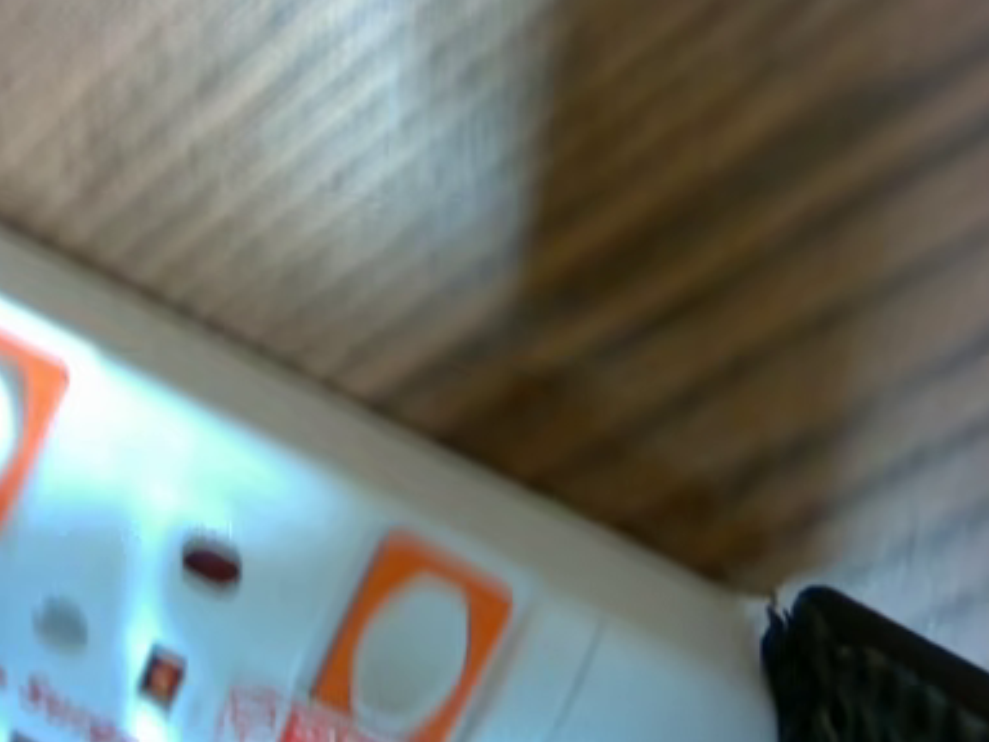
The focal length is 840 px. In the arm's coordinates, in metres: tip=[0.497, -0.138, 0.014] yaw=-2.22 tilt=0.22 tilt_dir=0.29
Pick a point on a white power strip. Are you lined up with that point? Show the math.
White power strip: pixel (289, 606)
Spot straight below the gripper: (379, 628)
Offset right in the image ≈ -0.008 m
Offset up in the image ≈ 0.006 m
Image right, in the arm's axes = (cos(yaw), sin(yaw)) = (cos(-2.22), sin(-2.22)) = (-0.605, -0.797)
Image up, in the arm's axes = (-sin(yaw), cos(yaw)) = (0.797, -0.605)
Move = offset right × image right + offset up × image up = -0.008 × (-0.605, -0.797) + 0.006 × (0.797, -0.605) = (0.010, 0.003) m
Goal = tip + move = (0.497, -0.138) + (0.010, 0.003) = (0.507, -0.135) m
Length of the move = √(0.010² + 0.003²) = 0.010 m
Lined up (within 0.02 m)? 0.010 < 0.02, so yes
